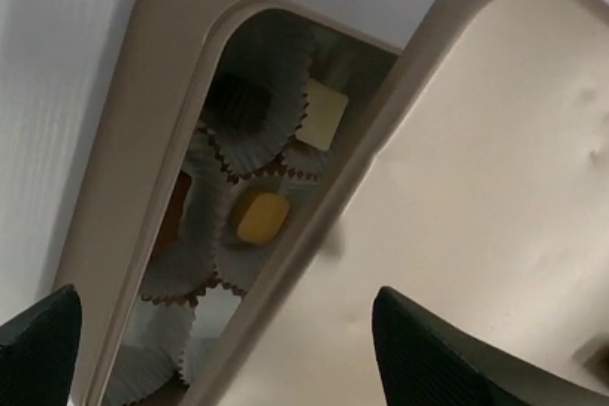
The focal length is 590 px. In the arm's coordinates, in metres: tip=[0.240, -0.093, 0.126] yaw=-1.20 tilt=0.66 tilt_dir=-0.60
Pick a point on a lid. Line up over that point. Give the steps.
Lid: at (524, 185)
Going straight down, the gripper lands at: (72, 150)
Offset right in the image ≈ 0.082 m
Offset up in the image ≈ 0.021 m (measured in the arm's xy plane; from this camera angle, the point appears below the landing spot)
Image right, in the arm's axes = (cos(yaw), sin(yaw)) = (cos(-1.20), sin(-1.20)) = (0.362, -0.932)
Image up, in the arm's axes = (-sin(yaw), cos(yaw)) = (0.932, 0.362)
Move = offset right × image right + offset up × image up = 0.082 × (0.362, -0.932) + 0.021 × (0.932, 0.362) = (0.049, -0.069) m
Goal = tip + move = (0.240, -0.093) + (0.049, -0.069) = (0.289, -0.162) m
Length of the move = √(0.049² + (-0.069)²) = 0.085 m
Lined up before moving (within 0.02 m)? 0.085 ≥ 0.02, so no
